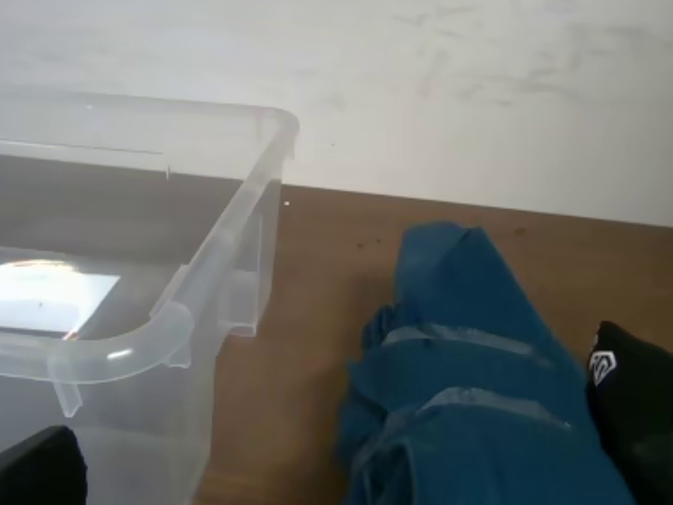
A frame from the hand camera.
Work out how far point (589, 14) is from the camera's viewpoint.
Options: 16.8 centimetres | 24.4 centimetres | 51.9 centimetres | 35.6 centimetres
51.9 centimetres
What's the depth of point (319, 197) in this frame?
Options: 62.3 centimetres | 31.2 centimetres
62.3 centimetres
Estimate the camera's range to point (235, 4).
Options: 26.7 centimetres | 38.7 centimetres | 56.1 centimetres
56.1 centimetres
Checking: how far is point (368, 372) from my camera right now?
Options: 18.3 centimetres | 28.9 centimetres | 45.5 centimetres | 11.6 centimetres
28.9 centimetres
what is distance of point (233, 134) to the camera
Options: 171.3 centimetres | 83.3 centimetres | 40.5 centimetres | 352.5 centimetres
40.5 centimetres
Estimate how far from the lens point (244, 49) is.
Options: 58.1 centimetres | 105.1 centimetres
58.1 centimetres
